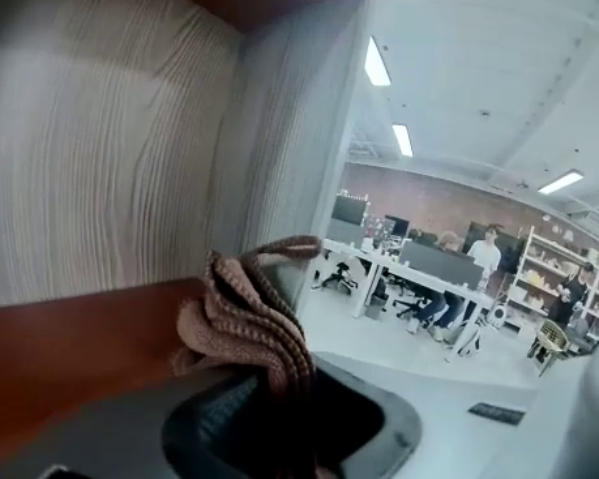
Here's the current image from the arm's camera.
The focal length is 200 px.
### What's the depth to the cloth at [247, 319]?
0.09 m.

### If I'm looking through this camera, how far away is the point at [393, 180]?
3.80 m.

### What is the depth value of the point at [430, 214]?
3.49 m.

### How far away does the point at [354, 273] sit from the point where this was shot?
2.88 m.

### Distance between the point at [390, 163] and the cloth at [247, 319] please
4.49 m.

